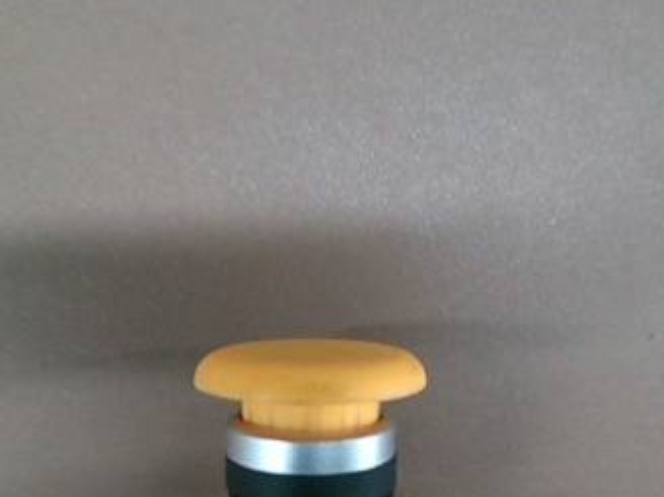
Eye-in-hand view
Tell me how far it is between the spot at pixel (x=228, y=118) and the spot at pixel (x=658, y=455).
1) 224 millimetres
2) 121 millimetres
2
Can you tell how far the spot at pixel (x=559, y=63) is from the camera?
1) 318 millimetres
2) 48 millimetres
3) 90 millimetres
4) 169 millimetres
4
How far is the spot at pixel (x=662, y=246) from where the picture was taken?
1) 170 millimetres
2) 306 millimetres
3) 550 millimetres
1
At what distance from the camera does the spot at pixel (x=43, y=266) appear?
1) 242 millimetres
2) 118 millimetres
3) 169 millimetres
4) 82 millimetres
3
